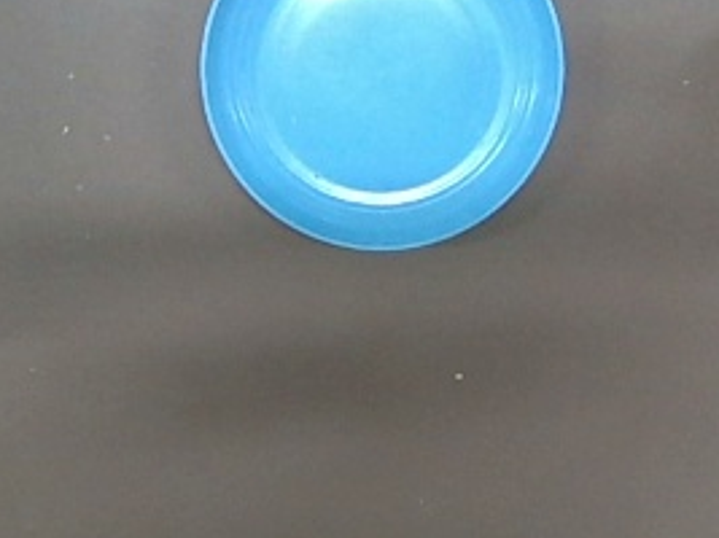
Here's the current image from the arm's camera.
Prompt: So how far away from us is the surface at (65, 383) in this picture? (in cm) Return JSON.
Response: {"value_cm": 62.4}

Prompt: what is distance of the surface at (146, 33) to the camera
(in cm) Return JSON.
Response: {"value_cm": 57.5}

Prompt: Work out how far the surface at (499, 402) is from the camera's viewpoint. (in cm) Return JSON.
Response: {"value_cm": 64.1}

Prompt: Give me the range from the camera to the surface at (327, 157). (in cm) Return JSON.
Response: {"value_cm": 59.0}

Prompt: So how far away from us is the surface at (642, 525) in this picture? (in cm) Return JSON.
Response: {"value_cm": 66.7}

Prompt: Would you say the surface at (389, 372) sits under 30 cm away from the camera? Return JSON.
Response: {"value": false}

